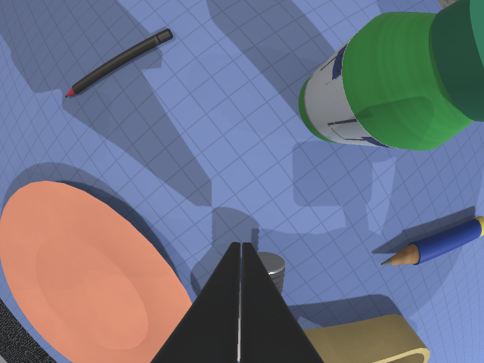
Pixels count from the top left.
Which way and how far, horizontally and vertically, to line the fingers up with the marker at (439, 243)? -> Move 15 cm to the right and 1 cm down to align with the marker at (439, 243).
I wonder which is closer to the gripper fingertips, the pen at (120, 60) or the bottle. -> Go with the bottle.
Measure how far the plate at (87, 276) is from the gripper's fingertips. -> approx 14 cm
